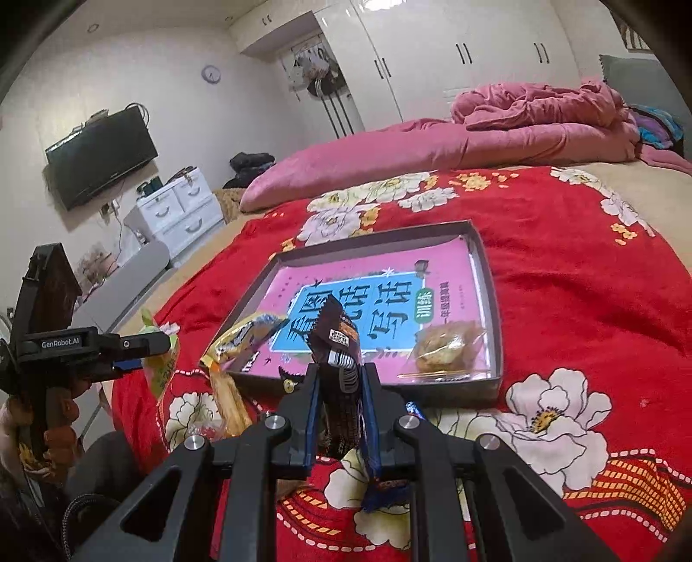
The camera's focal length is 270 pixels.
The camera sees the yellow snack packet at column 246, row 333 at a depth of 29.0 cm.
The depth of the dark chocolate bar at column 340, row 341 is 11.0 cm.
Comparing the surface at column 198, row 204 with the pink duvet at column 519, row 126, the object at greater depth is the surface at column 198, row 204.
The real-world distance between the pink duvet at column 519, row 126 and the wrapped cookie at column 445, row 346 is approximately 70.8 cm.
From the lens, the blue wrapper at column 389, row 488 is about 13.2 cm away.
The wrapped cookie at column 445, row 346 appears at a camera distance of 17.4 cm.
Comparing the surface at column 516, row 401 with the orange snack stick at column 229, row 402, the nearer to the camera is the surface at column 516, row 401.
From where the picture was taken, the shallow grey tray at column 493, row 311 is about 19.5 cm away.
